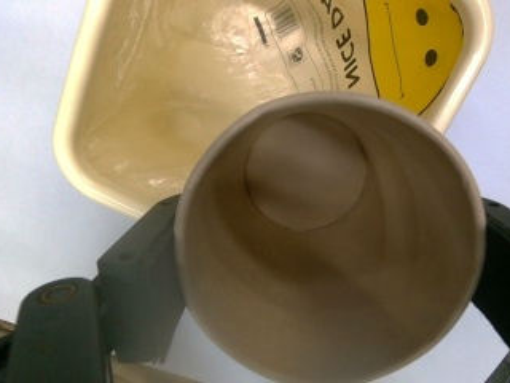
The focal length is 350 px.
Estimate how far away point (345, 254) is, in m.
0.12
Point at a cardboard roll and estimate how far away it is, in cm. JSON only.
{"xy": [329, 227], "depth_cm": 15.2}
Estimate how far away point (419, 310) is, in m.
0.08
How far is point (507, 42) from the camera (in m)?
0.29
